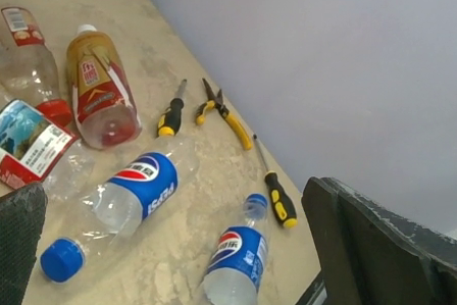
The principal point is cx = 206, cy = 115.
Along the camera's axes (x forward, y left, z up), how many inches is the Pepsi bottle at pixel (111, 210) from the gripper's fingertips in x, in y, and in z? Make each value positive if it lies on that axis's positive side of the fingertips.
(9.4, 3.0, -2.4)
